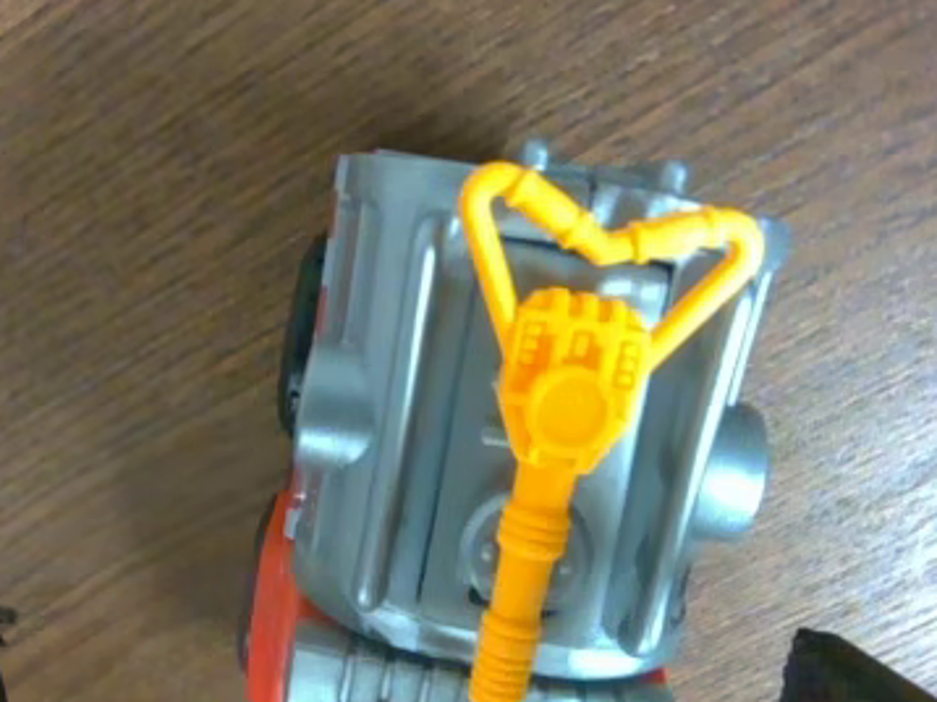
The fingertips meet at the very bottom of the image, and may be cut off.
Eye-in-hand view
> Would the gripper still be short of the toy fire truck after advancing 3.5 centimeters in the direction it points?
no
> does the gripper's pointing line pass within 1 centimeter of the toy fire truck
no
